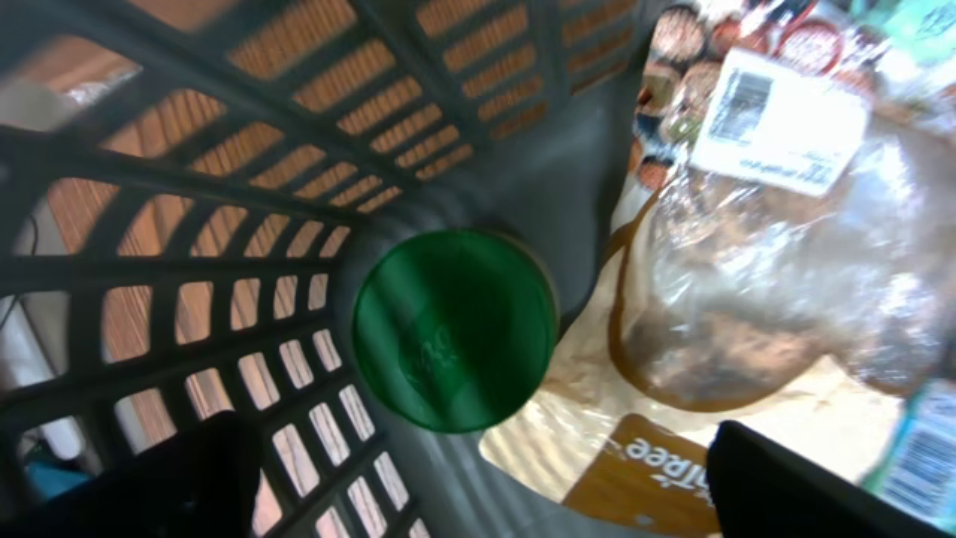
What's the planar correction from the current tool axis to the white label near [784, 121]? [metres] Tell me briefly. I'd say 0.106 m to the right and 0.045 m up.
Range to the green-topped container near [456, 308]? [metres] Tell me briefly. Roughly 0.154 m from the viewpoint.
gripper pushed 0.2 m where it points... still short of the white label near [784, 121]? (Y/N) N
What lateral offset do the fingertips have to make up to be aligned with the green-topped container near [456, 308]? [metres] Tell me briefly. Around 0.007 m to the left.
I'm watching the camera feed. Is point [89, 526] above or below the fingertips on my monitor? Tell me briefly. In the picture, point [89, 526] is below the fingertips.
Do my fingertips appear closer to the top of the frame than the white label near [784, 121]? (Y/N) N.
